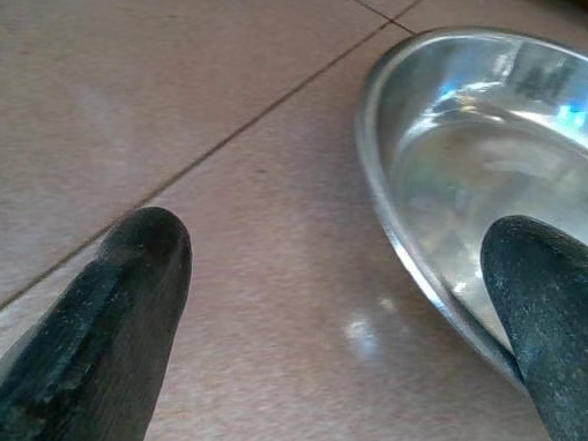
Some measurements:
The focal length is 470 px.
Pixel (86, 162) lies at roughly 14.9 centimeters from the camera.
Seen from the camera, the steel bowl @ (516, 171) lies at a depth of 18.7 centimeters.
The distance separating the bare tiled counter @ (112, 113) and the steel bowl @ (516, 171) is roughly 15.8 centimeters.
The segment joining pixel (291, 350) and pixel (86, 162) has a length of 8.8 centimeters.
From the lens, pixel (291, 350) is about 12.7 centimeters away.
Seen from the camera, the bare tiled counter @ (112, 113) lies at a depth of 16.3 centimeters.
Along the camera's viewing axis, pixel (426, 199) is 16.7 centimeters out.
